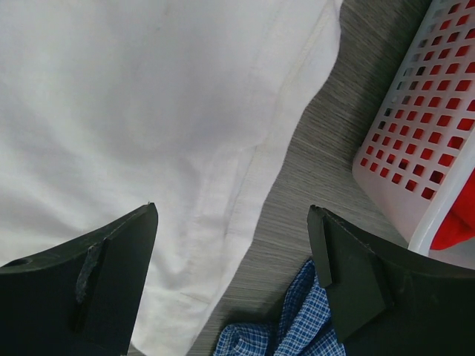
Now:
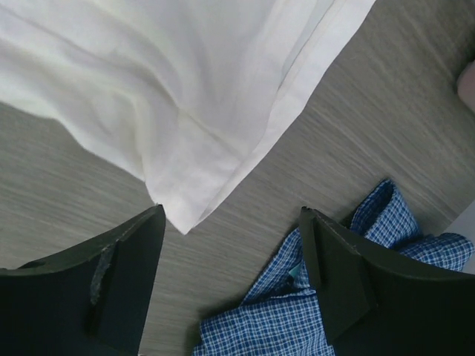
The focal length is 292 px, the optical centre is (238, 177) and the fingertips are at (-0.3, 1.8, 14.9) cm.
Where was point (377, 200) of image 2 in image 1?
[306, 278]
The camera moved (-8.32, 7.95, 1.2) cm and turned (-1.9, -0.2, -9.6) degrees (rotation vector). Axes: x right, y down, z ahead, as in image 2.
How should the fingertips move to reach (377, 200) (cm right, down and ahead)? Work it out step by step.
In image 1: (306, 278)
Lens distortion: small
With the camera's turn undone = (306, 278) rotated by (1.9, 0.2, 9.6) degrees = (289, 277)
Shift in x = 289 − 377 = -88 px
Pixels from centre = 289 − 238 = 51 px
Depth = (focal length × move right − pixels from centre × move ahead) / shift = (292 × (-8.32) − 51 × 1.2) / (-88) = (-2429.44 − 61.2) / (-88) = -2490.64 / (-88) = 28.3 cm
Right of the camera = (x − centre x) × depth / focal length = (377 − 238) × 28.3 / 292 = 13.5 cm
Down from the camera = (y − centre y) × depth / focal length = (200 − 177) × 28.3 / 292 = 2.2 cm
Offset = (right, down, depth) − fingertips = (13.5, 2.2, 28.3) − (-0.3, 1.8, 14.9) = (13.8, 0.4, 13.4) cm
Between the fingers? no
